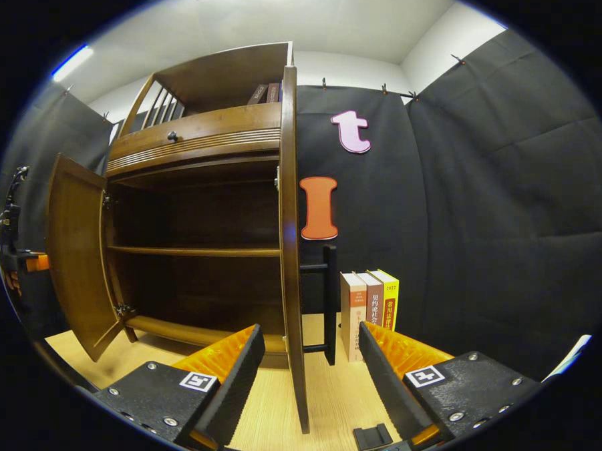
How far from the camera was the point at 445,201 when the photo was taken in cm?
84.3

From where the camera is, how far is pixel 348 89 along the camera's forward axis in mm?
1001

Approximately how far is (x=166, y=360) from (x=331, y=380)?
48.7 cm

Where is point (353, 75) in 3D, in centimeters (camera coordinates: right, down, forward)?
(43.8, -147.3, 137.5)

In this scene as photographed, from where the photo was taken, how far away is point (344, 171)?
0.966 metres

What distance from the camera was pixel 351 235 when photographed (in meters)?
0.957

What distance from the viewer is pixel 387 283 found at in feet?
1.538

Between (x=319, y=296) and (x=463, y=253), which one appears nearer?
(x=463, y=253)

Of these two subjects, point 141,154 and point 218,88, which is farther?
point 218,88

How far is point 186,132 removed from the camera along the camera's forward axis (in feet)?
1.450

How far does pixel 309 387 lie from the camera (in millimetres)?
380

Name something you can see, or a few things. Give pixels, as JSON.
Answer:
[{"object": "white ceiling", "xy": [332, 21]}, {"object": "dark handle bar", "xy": [331, 301]}]

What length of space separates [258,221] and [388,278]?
507 mm

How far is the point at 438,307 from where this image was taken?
0.817 m

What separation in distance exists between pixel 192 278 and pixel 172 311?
21.4cm

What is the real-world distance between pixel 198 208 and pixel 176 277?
373 millimetres

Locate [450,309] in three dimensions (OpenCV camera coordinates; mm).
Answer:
(694, 444, 744)

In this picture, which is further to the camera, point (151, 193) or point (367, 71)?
point (367, 71)
